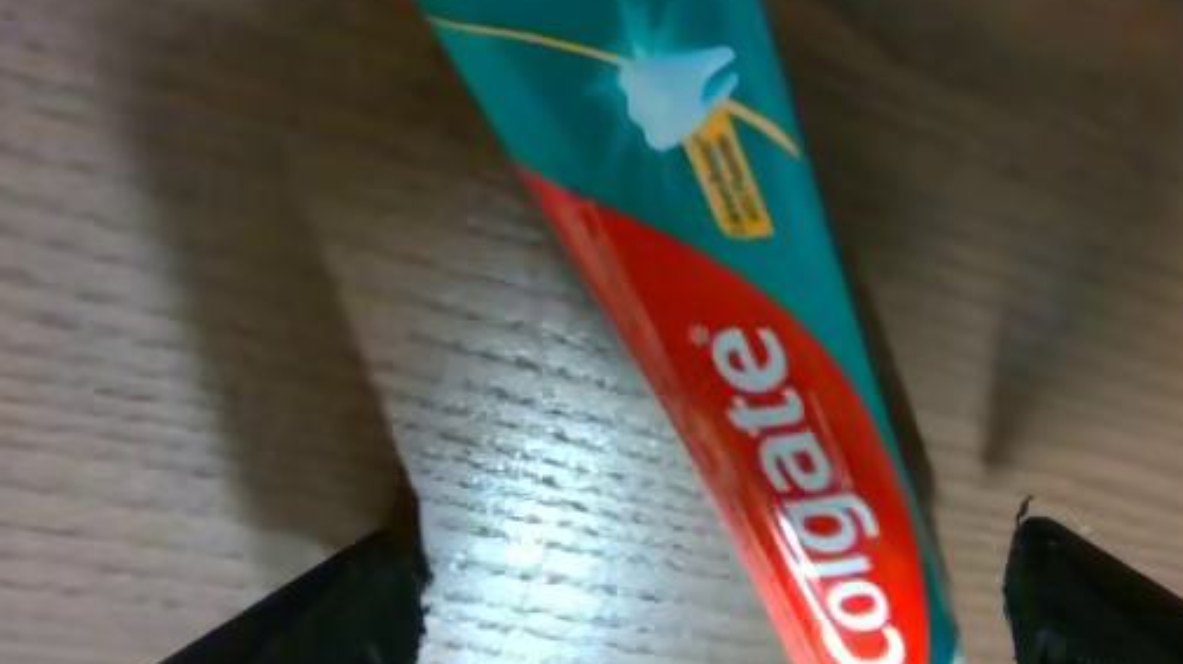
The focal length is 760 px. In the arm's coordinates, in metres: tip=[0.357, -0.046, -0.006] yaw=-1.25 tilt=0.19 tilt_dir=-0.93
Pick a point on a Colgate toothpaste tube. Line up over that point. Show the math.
Colgate toothpaste tube: pixel (693, 272)
Spot straight below the gripper: (679, 518)
Gap right in the picture ~ -0.002 m
Gap up in the picture ~ 0.043 m
Picture right, in the arm's axes = (cos(yaw), sin(yaw)) = (cos(-1.25), sin(-1.25)) = (0.315, -0.949)
Picture up, in the arm's axes = (-sin(yaw), cos(yaw)) = (0.949, 0.315)
Move = gap right * picture right + gap up * picture up = -0.002 * (0.315, -0.949) + 0.043 * (0.949, 0.315) = (0.040, 0.015) m
Goal = tip + move = (0.357, -0.046) + (0.040, 0.015) = (0.397, -0.031) m
Distance to move = sqrt(0.040**2 + 0.015**2) = 0.043 m
Lined up already (within 0.02 m)? 0.043 >= 0.02, so no
